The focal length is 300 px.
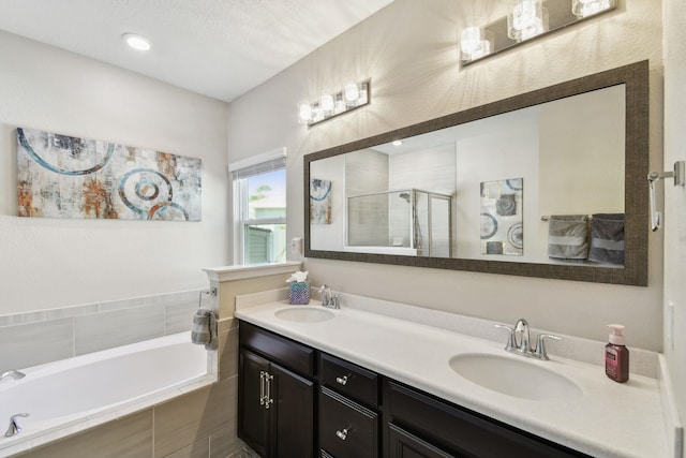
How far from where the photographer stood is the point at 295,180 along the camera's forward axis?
2.37 m

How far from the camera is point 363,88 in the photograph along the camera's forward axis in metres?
1.87

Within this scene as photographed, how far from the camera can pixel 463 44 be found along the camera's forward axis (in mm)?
1411

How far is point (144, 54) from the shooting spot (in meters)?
2.22

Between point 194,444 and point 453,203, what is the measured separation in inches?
77.2

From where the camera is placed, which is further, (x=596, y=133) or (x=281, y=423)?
(x=281, y=423)

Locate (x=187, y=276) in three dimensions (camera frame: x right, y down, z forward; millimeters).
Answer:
(-1431, 433, 2758)

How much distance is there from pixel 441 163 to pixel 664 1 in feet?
2.91

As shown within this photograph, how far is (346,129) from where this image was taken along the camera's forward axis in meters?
2.01

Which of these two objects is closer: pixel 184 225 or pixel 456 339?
pixel 456 339

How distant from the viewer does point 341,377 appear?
49.7 inches

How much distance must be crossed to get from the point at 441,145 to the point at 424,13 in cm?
72

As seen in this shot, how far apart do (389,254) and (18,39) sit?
2.79 m

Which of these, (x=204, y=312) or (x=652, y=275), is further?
(x=204, y=312)

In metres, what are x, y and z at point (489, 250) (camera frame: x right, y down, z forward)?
(0.66, 0.10, 1.36)

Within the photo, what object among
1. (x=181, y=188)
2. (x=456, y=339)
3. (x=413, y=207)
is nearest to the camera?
(x=456, y=339)

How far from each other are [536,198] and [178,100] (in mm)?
2912

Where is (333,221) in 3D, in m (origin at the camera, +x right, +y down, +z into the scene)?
(-0.06, -0.05, 2.08)

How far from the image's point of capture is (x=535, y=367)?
3.64 ft

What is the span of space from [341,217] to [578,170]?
1.28m

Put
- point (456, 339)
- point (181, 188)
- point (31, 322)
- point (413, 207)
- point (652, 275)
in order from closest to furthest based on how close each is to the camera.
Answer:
1. point (652, 275)
2. point (456, 339)
3. point (413, 207)
4. point (31, 322)
5. point (181, 188)

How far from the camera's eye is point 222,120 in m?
3.03

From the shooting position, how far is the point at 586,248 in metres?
1.12
